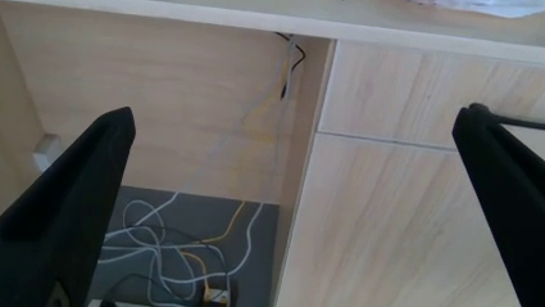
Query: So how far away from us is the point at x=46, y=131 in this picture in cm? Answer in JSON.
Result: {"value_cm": 121.1}
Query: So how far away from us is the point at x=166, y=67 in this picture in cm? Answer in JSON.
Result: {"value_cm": 101.9}
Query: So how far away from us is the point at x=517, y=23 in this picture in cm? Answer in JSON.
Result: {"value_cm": 43.6}
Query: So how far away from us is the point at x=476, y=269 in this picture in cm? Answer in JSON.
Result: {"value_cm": 69.5}
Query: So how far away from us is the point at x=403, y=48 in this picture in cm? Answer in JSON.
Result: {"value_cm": 42.2}
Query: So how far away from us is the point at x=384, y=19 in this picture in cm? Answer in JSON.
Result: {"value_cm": 41.9}
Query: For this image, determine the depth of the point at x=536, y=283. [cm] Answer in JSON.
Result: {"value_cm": 9.5}
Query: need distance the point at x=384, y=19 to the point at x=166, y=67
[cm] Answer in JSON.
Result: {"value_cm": 70.8}
